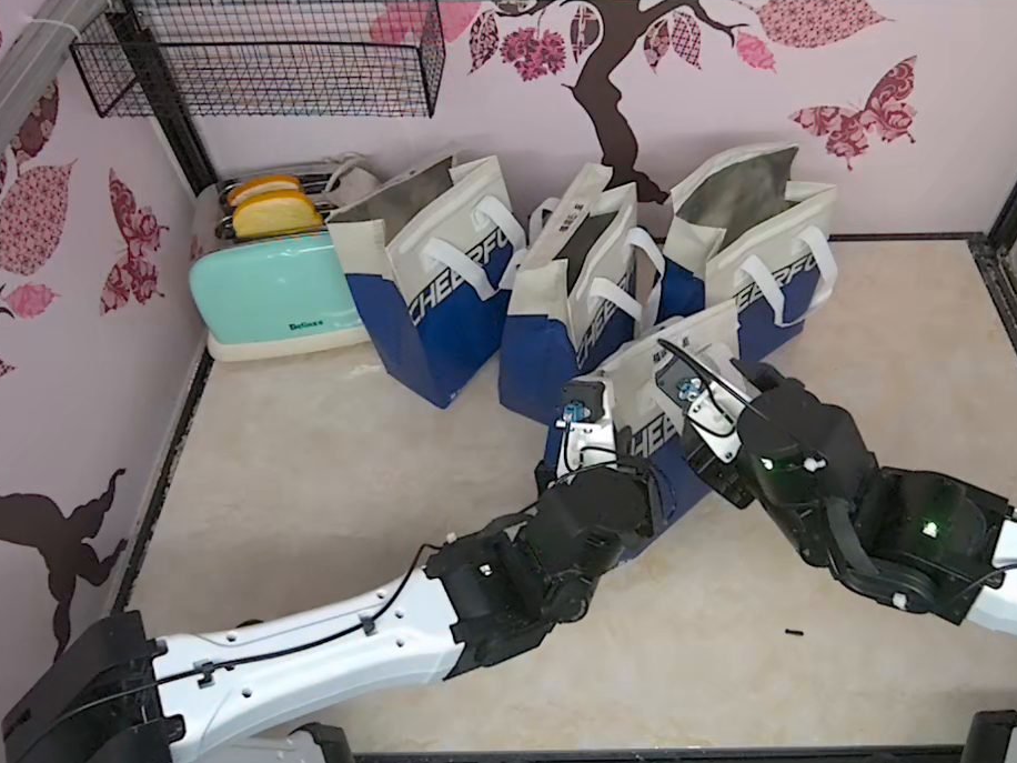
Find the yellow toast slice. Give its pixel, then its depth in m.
(267, 214), 0.997 m
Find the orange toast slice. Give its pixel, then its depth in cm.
(252, 186), 102.6 cm
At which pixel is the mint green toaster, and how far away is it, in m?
(252, 295), 0.997 m
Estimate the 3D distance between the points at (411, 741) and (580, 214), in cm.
56.5
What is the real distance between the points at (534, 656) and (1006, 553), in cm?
52.9
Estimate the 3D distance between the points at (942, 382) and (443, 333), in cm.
65.9
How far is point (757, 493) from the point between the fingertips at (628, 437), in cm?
19.9
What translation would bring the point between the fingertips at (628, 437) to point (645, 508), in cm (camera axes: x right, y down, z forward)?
0.1, 2.1, -19.8
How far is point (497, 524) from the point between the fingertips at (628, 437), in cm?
20.2
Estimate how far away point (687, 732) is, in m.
0.803
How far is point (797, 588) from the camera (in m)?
0.893
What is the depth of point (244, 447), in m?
1.021
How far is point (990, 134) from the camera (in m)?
1.138
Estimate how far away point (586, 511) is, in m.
0.551
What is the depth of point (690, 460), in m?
0.644
